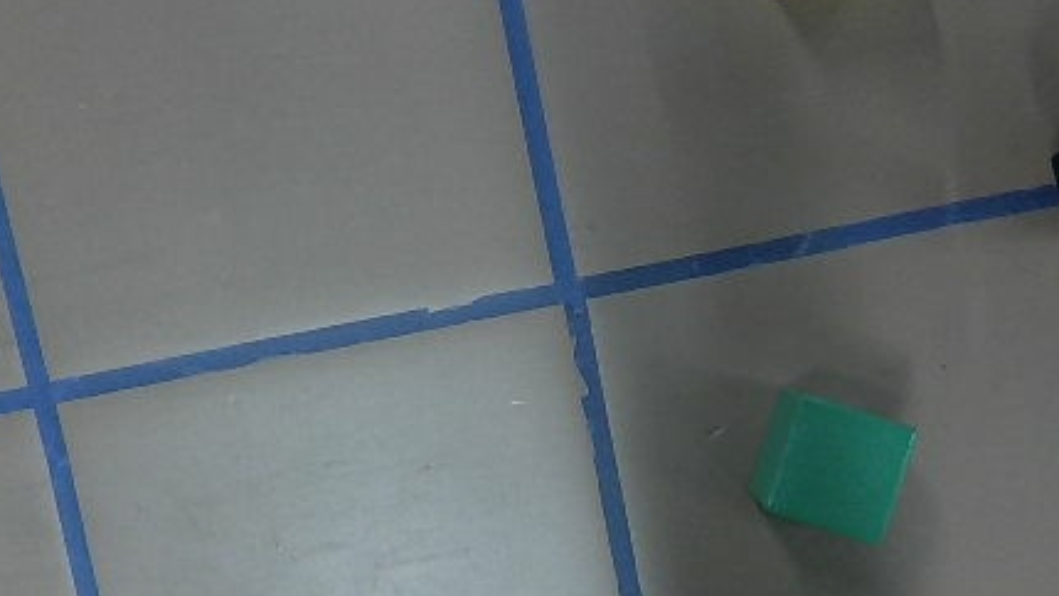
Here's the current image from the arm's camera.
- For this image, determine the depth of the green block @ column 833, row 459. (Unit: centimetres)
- 45.1 centimetres
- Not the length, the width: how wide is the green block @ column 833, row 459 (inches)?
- 2.2 inches
